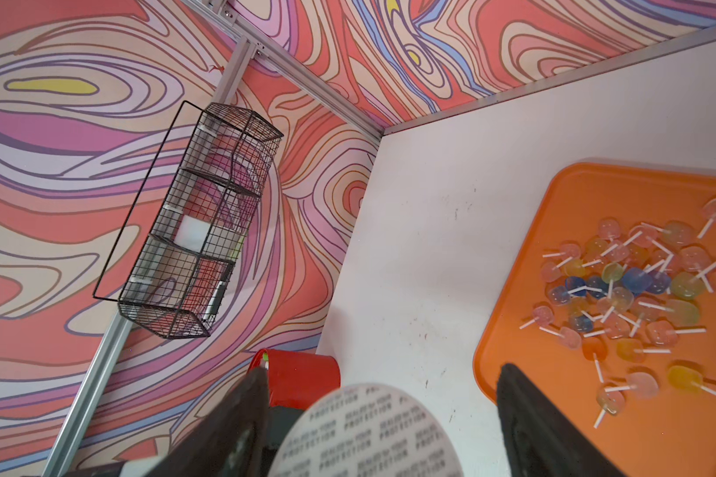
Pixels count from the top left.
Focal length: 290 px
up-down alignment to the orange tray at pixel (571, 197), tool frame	down by 68 millimeters
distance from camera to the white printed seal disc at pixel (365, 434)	80 millimeters
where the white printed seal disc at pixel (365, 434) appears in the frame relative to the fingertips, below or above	below
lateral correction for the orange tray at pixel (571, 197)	right by 243 millimeters
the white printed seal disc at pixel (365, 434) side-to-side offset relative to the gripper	left by 6 millimeters
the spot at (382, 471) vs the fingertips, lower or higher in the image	lower
